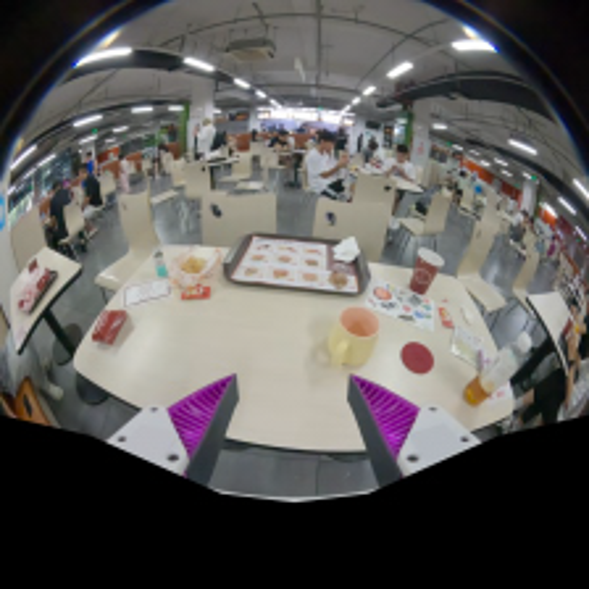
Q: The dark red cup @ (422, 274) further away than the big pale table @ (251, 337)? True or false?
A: true
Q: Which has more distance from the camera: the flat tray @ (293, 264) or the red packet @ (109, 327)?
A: flat tray
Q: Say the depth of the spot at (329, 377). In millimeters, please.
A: 428
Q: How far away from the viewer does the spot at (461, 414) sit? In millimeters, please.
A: 342
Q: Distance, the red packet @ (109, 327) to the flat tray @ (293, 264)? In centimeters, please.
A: 56.6
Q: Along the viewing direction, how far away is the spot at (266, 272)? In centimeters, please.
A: 67.4
